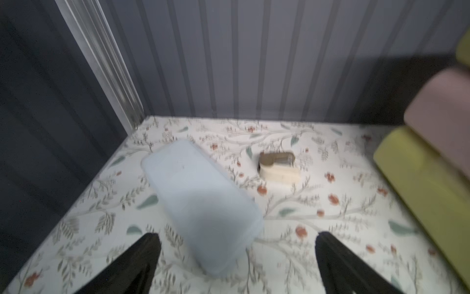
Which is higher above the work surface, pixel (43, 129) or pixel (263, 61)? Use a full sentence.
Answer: The one that's higher is pixel (263, 61).
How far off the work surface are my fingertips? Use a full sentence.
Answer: The fingertips are 12.3 cm off the work surface.
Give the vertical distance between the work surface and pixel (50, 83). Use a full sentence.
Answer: Relative to the work surface, the height of pixel (50, 83) is 11.7 cm.
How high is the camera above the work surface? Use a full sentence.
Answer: The lens's height over the work surface is 22.5 cm.
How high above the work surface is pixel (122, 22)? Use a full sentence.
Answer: Relative to the work surface, the height of pixel (122, 22) is 17.0 cm.
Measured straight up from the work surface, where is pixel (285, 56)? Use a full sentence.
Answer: Pixel (285, 56) is 11.9 cm above the work surface.
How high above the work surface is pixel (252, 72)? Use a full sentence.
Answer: Pixel (252, 72) is 8.8 cm above the work surface.
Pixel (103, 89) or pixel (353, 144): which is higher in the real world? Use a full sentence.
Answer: The one that's higher is pixel (103, 89).
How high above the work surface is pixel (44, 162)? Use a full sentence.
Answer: Measured up from the work surface, pixel (44, 162) is at 3.7 cm.
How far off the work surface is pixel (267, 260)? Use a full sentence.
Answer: Pixel (267, 260) is 0.0 cm above the work surface.
